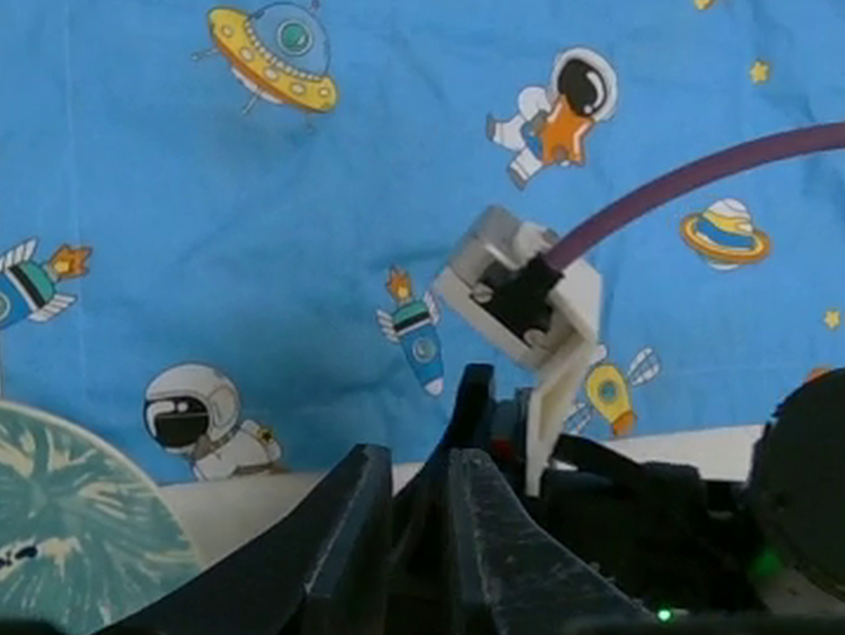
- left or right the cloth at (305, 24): left
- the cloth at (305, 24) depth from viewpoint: 370 mm
